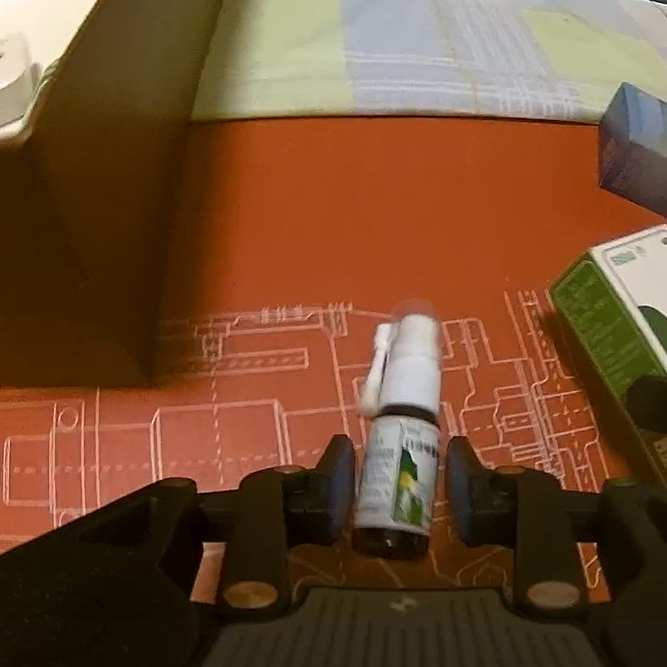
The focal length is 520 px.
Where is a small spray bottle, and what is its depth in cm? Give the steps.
Location: (402, 383)
Endpoints: (369, 429), (439, 433)
Size in pixels = sqrt((439 - 369)^2 + (433 - 429)^2) = 70 px
Physical size: about 2.1 cm
Distance = focal length * physical size / size in pixels = 520 * 2.1 / 70 = 15.6 cm
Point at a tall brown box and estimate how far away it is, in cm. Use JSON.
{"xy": [48, 223], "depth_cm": 8.6}
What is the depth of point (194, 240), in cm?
20.4
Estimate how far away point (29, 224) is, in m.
0.084
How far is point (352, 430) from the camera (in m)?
0.179
